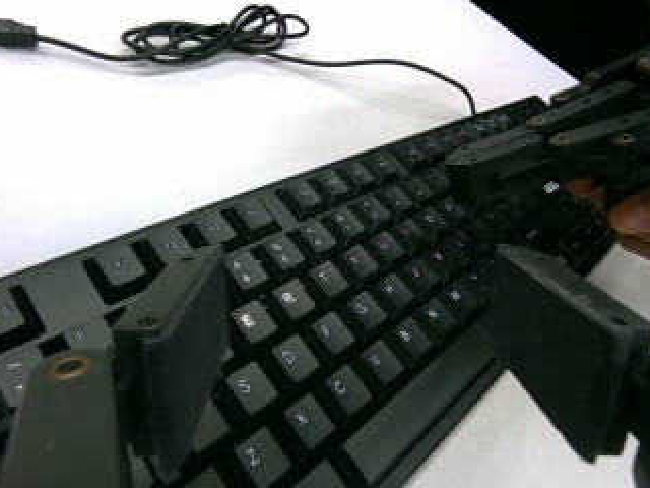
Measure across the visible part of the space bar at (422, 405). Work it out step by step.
Actual size ≈ 1.6 cm
Edges: (405, 388), (437, 420)
Apparent size = √((437 - 405)² + (420 - 388)²) = 45 px
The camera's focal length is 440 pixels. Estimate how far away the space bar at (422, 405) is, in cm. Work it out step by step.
Distance = focal length × actual size / apparent size = 440 × 1.6 / 45 = 15.6 cm
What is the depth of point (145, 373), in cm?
6.6
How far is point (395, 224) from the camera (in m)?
0.221
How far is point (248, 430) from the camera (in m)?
0.138
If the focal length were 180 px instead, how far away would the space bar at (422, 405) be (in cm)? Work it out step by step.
Distance = focal length × actual size / apparent size = 180 × 1.6 / 45 = 6.4 cm
